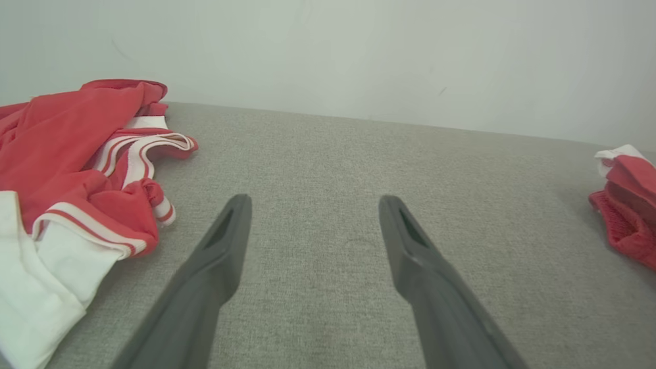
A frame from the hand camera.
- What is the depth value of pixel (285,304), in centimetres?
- Approximately 18.2cm
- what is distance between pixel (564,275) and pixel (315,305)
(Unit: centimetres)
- Approximately 17.4cm
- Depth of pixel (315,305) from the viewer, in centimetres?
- Approximately 18.4cm
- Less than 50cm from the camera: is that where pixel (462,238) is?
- Yes
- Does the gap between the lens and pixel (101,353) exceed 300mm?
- No
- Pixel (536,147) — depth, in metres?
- Approximately 0.415m
